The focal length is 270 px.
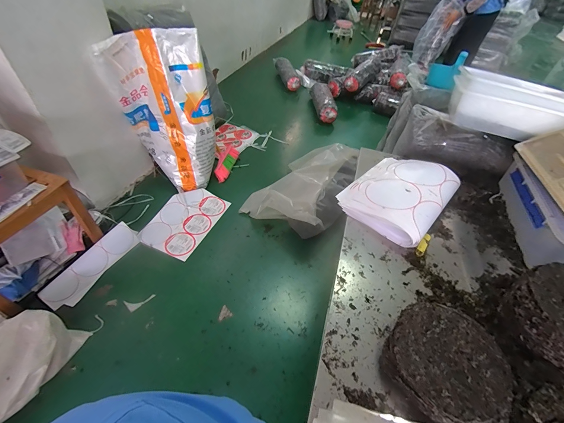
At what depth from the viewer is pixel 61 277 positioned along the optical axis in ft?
4.070

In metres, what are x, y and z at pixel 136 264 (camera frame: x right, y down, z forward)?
(-0.716, 0.259, 1.334)

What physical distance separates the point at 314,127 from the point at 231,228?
1336 mm

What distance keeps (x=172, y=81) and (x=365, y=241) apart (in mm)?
1221

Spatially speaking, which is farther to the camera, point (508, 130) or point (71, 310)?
point (71, 310)

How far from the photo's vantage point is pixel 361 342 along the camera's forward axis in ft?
1.867

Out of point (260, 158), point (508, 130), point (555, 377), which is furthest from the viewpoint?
point (260, 158)

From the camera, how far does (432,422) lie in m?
0.472

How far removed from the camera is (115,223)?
4.788 ft

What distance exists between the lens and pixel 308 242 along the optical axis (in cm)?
148.5

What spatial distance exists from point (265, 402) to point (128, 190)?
1377mm

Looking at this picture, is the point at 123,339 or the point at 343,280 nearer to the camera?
the point at 343,280

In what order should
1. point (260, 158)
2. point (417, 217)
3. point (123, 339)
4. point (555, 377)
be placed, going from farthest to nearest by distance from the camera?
point (260, 158)
point (123, 339)
point (417, 217)
point (555, 377)

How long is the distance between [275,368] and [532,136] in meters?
1.193

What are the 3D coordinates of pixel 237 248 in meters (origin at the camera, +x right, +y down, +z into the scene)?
(-0.242, 0.200, 1.464)

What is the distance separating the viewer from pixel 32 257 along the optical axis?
1202mm

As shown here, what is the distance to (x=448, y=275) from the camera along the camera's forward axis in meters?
0.699

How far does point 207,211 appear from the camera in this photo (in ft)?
5.214

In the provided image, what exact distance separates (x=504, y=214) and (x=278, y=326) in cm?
93.9

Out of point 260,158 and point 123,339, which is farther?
point 260,158

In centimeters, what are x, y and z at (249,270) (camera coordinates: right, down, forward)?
(-16.7, 30.1, 137.3)

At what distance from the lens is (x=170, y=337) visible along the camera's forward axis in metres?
1.119

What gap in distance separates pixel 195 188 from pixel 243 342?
936 mm
